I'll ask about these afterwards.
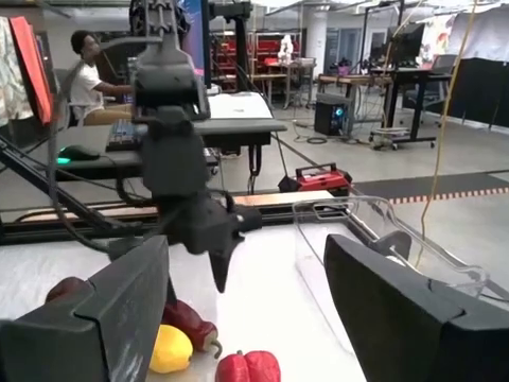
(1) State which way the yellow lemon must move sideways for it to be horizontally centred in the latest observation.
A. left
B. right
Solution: B
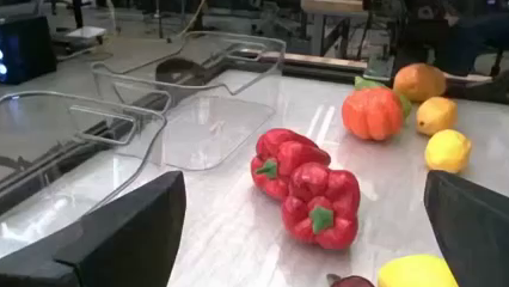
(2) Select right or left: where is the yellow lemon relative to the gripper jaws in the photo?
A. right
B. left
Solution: A
